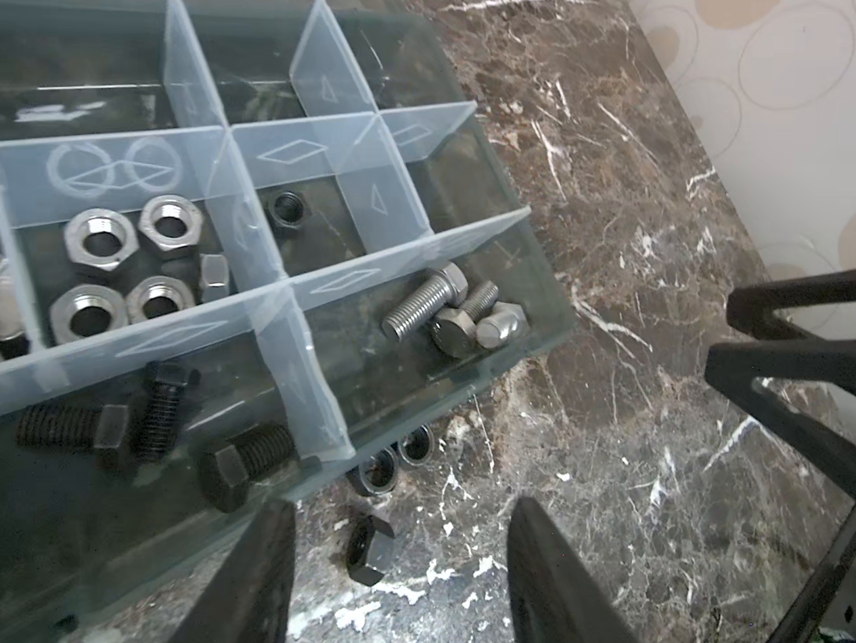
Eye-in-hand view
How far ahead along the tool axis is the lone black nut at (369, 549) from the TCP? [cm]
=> 5.4
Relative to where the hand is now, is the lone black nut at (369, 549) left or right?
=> left
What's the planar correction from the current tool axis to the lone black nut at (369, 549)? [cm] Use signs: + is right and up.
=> -1.1, -8.7
